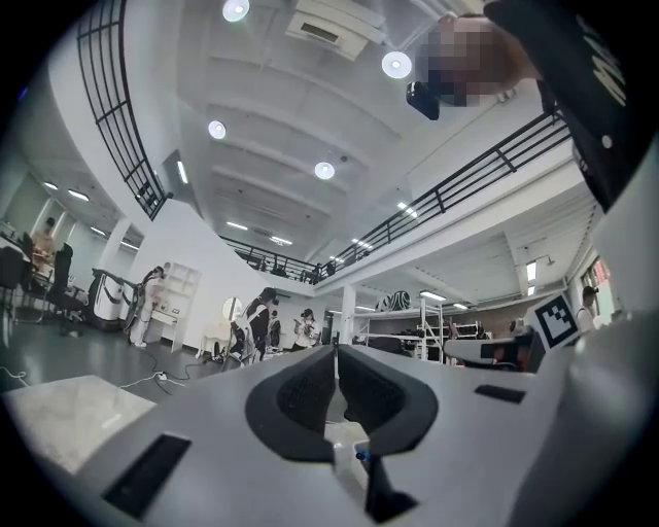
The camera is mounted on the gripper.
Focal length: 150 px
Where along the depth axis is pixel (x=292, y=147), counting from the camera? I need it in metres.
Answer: 4.123 m, roughly.
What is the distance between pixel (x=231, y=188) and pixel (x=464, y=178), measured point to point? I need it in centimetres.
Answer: They're about 780.8 cm apart.
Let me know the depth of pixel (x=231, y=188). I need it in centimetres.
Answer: Depth: 558.2 cm.
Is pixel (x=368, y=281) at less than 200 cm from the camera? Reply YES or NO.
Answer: NO.
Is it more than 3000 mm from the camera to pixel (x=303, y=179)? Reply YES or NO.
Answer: YES.
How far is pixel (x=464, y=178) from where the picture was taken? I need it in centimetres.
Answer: The camera is 200.4 cm from pixel (x=464, y=178).
